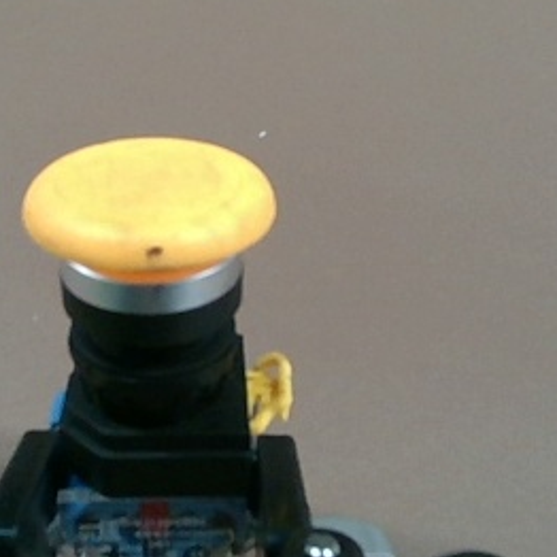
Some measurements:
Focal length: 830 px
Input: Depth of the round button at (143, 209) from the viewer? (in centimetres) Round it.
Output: 12 centimetres.
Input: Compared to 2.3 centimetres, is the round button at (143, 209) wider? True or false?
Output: True.
